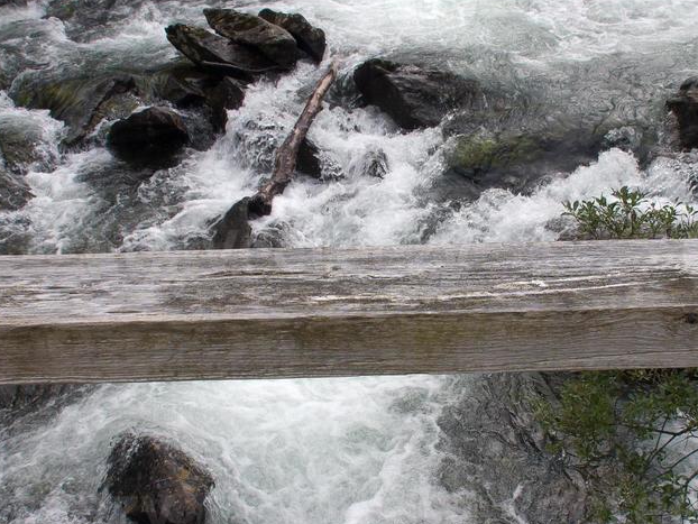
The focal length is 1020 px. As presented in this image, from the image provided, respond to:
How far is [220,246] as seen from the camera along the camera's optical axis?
325 inches

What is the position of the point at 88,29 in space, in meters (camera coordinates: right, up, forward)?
(-3.01, 2.69, 12.19)

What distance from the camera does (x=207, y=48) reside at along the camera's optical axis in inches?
423

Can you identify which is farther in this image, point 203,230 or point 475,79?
point 475,79

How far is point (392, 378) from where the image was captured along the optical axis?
7.20 meters

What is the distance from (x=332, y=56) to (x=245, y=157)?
6.49ft

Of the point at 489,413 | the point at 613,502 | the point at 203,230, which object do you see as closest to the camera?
the point at 613,502

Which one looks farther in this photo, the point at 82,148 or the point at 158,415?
the point at 82,148

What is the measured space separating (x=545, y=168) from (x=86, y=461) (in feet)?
16.2

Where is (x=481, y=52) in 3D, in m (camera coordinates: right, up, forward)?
(1.47, 2.30, 11.21)

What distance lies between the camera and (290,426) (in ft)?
21.7

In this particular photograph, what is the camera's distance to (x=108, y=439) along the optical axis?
21.2ft

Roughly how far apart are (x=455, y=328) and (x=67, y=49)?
11.0 m

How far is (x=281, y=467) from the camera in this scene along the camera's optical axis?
6.27 meters

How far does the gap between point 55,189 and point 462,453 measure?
16.4 feet

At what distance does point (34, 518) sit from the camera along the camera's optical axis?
5.86 m

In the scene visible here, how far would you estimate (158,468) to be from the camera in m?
5.87

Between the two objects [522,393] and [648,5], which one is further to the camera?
[648,5]

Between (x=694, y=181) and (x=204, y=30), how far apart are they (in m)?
5.32

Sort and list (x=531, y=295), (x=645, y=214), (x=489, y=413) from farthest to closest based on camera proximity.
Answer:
(x=489, y=413) > (x=645, y=214) > (x=531, y=295)

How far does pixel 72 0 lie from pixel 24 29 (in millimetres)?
1051

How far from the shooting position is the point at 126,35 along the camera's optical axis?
12.0 m

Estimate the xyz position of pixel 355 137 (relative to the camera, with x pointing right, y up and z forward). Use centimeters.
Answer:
(7, 120, 996)
